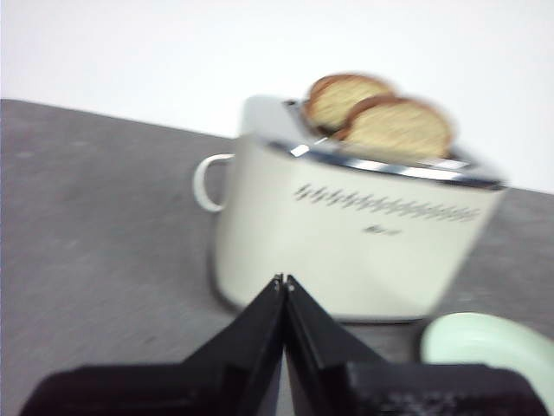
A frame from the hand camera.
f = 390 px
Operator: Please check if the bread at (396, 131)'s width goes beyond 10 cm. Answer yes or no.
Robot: No.
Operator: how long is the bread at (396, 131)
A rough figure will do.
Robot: 9 cm.
